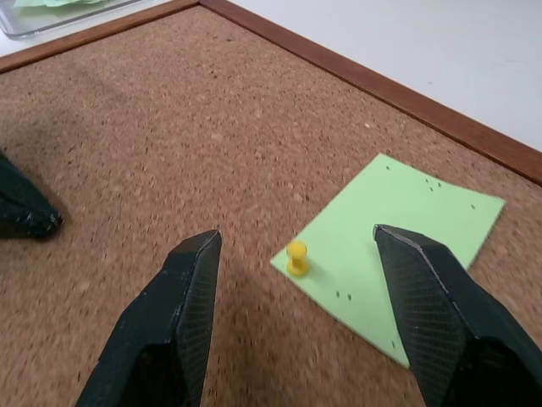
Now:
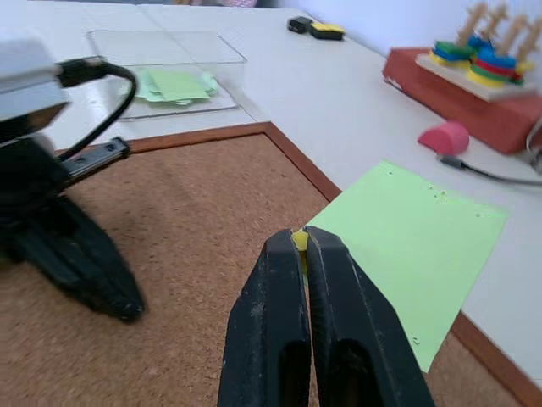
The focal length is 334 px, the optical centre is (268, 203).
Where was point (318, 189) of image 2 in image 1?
[277, 43]
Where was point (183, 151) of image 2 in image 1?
[99, 45]
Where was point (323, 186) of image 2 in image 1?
[283, 39]
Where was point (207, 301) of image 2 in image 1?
[148, 192]
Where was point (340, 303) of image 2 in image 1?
on the gripper
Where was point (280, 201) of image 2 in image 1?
[229, 66]
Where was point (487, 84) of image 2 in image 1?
out of view
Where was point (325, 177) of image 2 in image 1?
[282, 29]
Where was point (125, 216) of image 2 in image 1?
[32, 128]
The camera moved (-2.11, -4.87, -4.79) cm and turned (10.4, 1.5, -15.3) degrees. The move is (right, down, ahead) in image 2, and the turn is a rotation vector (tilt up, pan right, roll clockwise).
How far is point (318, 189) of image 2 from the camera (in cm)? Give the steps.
Same point in image 1: (277, 43)
Lens distortion: small
Corrected for the turn = (277, 43) rotated by (-10.4, -1.5, 15.3) degrees = (299, 118)
Disparity in y = 118 - 189 = -71 px
Pixels from centre = 118 - 203 = -85 px
Depth = (focal length * move down - pixels from centre * move ahead) / disparity = (334 * (-4.87) - (-85) * (-4.79)) / (-71) = (-1626.58 - 407.15) / (-71) = -2033.73 / (-71) = 28.6 cm
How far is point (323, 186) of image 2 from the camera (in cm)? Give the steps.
Same point in image 1: (283, 39)
Lens distortion: small
Corrected for the turn = (283, 39) rotated by (-10.4, -1.5, 15.3) degrees = (306, 116)
Disparity in y = 116 - 186 = -70 px
Pixels from centre = 116 - 203 = -87 px
Depth = (focal length * move down - pixels from centre * move ahead) / disparity = (334 * (-4.87) - (-87) * (-4.79)) / (-70) = (-1626.58 - 416.73) / (-70) = -2043.31 / (-70) = 29.2 cm
